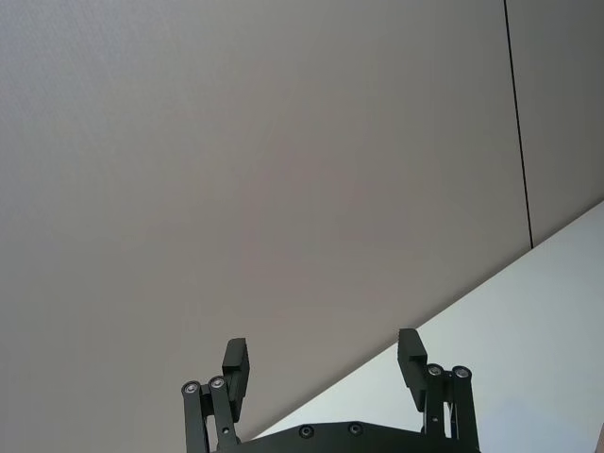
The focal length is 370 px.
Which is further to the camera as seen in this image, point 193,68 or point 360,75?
point 360,75

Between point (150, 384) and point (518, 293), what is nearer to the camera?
point (150, 384)

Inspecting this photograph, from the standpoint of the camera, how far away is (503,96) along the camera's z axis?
48.4cm

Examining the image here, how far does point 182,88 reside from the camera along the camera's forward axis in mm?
293

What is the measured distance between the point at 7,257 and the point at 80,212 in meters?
0.054

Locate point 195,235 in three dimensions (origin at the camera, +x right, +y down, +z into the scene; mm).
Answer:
(-91, 12, 313)

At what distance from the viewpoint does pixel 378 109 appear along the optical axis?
0.389 m

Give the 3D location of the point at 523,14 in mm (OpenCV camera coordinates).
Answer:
(288, -271, 483)

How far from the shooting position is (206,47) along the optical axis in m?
0.297

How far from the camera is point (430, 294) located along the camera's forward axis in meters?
0.466

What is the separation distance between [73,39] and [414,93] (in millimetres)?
324

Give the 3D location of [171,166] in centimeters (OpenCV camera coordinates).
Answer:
(-10.6, -4.3, 29.6)

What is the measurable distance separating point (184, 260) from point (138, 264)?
0.036 metres

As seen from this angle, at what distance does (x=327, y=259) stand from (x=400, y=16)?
266 mm

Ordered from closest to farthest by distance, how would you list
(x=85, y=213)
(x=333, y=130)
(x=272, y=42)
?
(x=85, y=213), (x=272, y=42), (x=333, y=130)

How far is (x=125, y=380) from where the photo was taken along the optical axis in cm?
30.1

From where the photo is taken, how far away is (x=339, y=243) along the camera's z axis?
1.271 feet

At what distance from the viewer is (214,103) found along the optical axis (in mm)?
306

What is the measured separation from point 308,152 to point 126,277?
192mm

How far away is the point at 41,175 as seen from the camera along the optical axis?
0.837ft

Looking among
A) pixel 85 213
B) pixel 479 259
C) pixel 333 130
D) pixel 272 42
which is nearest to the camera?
pixel 85 213

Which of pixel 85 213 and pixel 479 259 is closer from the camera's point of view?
pixel 85 213

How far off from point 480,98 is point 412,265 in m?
0.228
